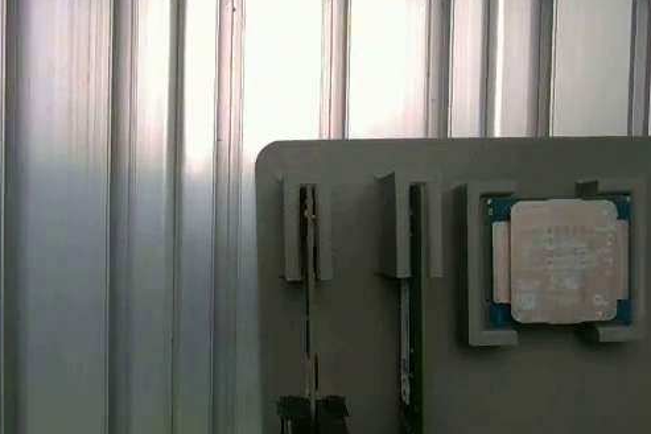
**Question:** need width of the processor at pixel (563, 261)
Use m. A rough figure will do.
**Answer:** 0.05

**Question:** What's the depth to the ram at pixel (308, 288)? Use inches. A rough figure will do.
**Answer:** 7

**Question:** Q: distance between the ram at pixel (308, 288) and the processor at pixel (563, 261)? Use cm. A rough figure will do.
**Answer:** 9

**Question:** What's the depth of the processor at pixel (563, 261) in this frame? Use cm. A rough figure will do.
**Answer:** 18

